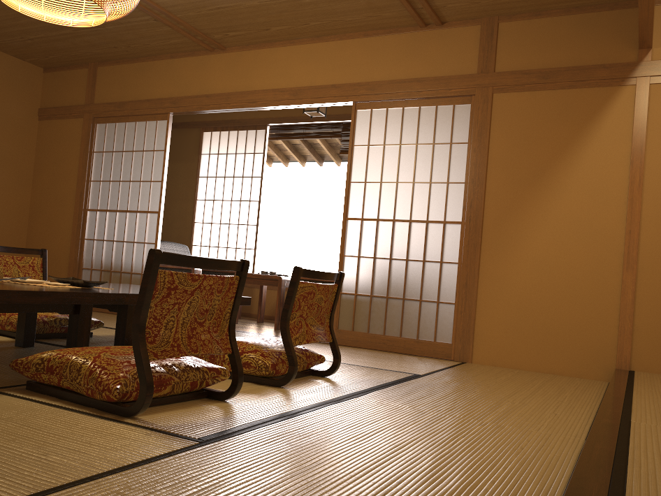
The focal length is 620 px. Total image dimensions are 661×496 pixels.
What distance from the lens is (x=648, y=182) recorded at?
3.98 m

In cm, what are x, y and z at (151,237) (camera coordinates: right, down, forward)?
(-247, -14, 854)

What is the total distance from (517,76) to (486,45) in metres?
0.34

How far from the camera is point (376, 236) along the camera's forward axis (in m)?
4.81

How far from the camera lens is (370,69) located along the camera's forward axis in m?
4.94

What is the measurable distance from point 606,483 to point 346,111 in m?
5.89

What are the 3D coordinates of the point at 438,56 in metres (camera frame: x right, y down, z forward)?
(0.81, -1.44, 4.69)

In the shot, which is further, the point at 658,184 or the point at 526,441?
the point at 658,184

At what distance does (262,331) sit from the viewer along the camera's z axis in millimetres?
5453

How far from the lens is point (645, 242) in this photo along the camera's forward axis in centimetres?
396

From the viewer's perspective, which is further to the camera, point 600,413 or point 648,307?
point 648,307

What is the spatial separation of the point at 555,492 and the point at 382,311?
5.54 m

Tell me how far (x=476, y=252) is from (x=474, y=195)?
413 millimetres

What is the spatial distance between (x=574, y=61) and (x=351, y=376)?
2.68m

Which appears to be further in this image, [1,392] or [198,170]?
[198,170]

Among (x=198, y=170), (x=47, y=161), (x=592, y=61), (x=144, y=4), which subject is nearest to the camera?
(x=592, y=61)

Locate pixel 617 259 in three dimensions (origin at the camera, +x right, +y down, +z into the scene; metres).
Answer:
(1.86, 0.08, 4.02)

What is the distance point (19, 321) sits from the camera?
130 inches

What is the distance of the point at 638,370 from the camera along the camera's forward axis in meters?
3.91

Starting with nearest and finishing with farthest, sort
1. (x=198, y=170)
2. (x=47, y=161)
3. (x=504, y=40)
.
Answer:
(x=504, y=40) → (x=47, y=161) → (x=198, y=170)

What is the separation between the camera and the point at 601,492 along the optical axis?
1.31 meters

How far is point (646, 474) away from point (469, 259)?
118 inches

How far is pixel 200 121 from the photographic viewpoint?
7792mm
